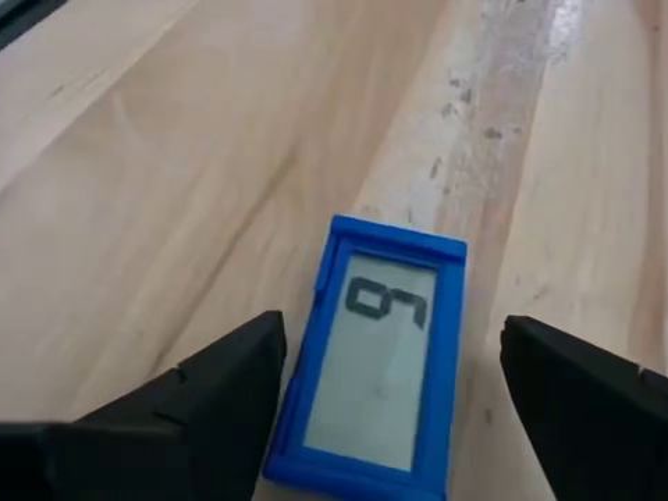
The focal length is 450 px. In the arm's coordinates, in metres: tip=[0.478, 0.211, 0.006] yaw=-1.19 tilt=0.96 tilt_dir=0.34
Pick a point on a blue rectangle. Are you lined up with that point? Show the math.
Blue rectangle: pixel (302, 466)
Going straight down, the gripper lands at: (389, 330)
Offset right in the image ≈ -0.018 m
Offset up in the image ≈ -0.032 m
Image right, in the arm's axes = (cos(yaw), sin(yaw)) = (cos(-1.19), sin(-1.19)) = (0.372, -0.928)
Image up, in the arm's axes = (-sin(yaw), cos(yaw)) = (0.928, 0.372)
Move = offset right * image right + offset up * image up = -0.018 * (0.372, -0.928) + (-0.032) * (0.928, 0.372) = (-0.036, 0.005) m
Target = tip + move = (0.478, 0.211) + (-0.036, 0.005) = (0.442, 0.216) m
Distance to move = sqrt((-0.036)^2 + 0.005^2) = 0.036 m
Lined up (within 0.02 m)? 0.036 >= 0.02, so no
